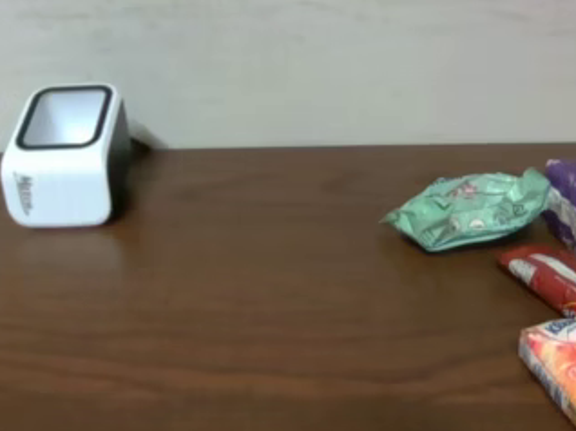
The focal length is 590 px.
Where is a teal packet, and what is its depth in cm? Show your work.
Location: (471, 209)
Endpoints: (393, 225), (545, 193)
Size in pixels = sqrt((545 - 393)^2 + (225 - 193)^2) = 155 px
Physical size ≈ 10.8 cm
Distance = focal length * physical size / size in pixels = 590 * 10.8 / 155 = 41.1 cm
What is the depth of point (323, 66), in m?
0.565
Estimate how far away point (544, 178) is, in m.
0.421
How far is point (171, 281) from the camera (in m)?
0.423
